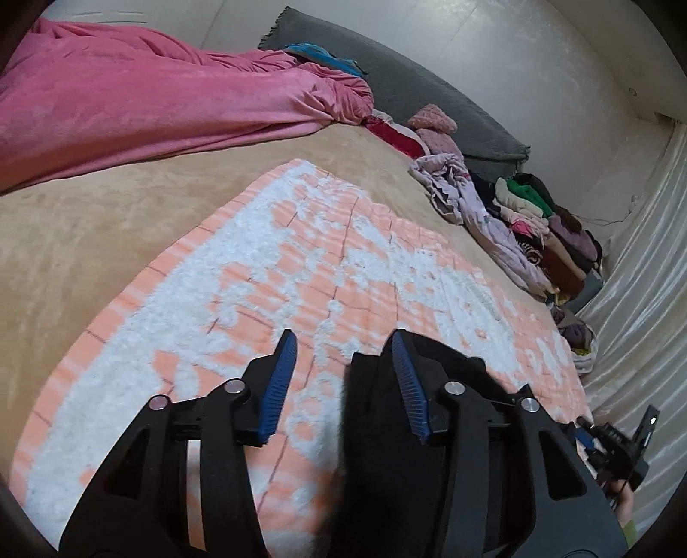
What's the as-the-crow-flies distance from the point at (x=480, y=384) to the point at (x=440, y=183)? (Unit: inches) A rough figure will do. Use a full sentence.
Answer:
The 3D distance between the point at (x=480, y=384) and the point at (x=440, y=183) comes to 29 in.
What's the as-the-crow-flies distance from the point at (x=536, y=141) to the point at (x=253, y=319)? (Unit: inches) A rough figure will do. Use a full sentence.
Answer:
The 3D distance between the point at (x=536, y=141) and the point at (x=253, y=319) comes to 96 in.
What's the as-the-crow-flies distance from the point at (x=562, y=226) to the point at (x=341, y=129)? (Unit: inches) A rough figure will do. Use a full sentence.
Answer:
The 3D distance between the point at (x=562, y=226) and the point at (x=341, y=129) comes to 62 in.
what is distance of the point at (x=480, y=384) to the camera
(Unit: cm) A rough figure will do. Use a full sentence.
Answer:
The range from the camera to the point at (x=480, y=384) is 24 cm.
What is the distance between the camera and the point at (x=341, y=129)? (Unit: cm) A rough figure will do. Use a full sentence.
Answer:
The camera sees the point at (x=341, y=129) at a depth of 99 cm.
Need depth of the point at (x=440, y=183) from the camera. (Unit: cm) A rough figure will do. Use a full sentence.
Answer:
The point at (x=440, y=183) is at a depth of 81 cm.
